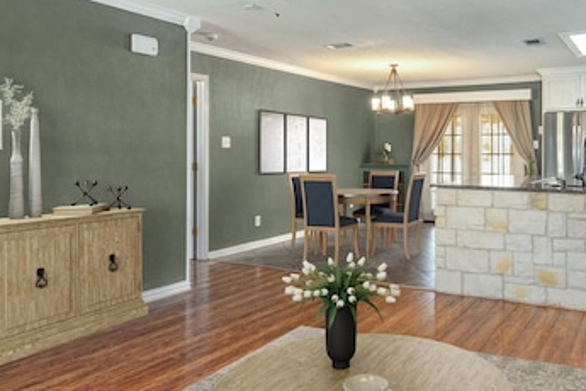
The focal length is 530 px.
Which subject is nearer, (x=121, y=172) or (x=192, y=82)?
(x=121, y=172)

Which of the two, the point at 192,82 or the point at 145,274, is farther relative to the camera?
the point at 192,82

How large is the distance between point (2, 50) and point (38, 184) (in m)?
0.87

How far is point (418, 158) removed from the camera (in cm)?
877

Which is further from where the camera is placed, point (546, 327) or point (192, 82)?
point (192, 82)

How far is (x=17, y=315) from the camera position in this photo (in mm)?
3392

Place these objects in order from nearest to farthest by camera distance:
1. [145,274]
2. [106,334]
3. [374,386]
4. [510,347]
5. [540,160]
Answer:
[374,386] < [510,347] < [106,334] < [145,274] < [540,160]

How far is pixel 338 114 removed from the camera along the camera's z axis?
8.35 m

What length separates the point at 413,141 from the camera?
8833 mm

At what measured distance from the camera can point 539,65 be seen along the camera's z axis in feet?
21.7

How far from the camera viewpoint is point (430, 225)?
8.53 m

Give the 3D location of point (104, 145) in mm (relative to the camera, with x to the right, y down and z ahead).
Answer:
(-1376, -383, 4264)

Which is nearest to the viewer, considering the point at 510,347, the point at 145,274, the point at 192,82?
the point at 510,347

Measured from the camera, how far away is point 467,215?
14.1ft

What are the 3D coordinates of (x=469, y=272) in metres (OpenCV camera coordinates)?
(1.49, 0.65, 4.32)

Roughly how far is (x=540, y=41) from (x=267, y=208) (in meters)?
3.86

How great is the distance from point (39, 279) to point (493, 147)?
267 inches

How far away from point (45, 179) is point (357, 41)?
318 cm

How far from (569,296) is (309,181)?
284 cm

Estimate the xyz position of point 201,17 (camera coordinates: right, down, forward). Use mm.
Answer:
(-774, -1559, 4804)

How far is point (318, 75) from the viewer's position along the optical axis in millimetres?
7762

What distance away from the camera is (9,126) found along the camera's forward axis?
371 cm

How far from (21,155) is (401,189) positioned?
6.22 m
